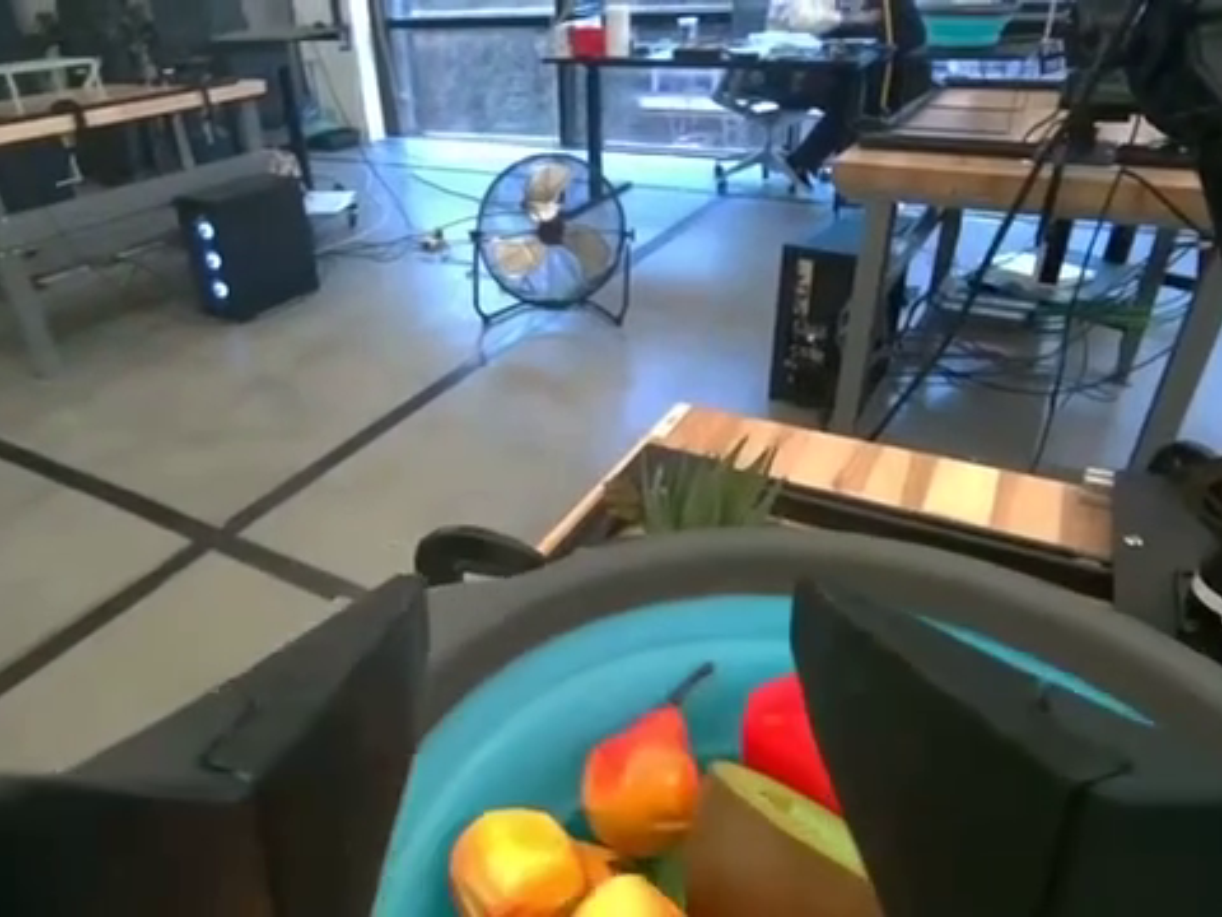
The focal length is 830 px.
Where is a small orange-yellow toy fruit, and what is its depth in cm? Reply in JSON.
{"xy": [512, 862], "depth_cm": 16.6}
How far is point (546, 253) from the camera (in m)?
3.093
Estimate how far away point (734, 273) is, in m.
3.559
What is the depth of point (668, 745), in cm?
18.9
